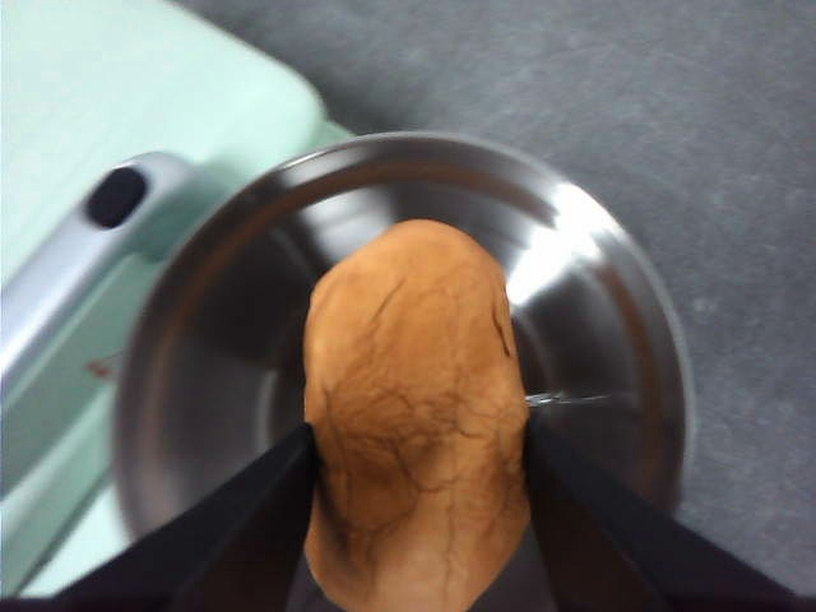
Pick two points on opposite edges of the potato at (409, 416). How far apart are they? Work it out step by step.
Actual size: about 4.5 cm
Endpoints: (306, 417), (527, 415)
Size in the image = sqrt((527 - 306)^2 + (417 - 415)^2) = 221 px
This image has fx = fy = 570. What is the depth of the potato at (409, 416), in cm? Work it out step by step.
Depth = focal length * actual size / size in the image = 570 * 4.5 / 221 = 11.6 cm
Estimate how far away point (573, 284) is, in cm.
18.1
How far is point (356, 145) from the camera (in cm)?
17.1
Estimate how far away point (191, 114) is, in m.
0.235
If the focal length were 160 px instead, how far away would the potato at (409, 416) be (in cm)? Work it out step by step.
Depth = focal length * actual size / size in the image = 160 * 4.5 / 221 = 3.3 cm
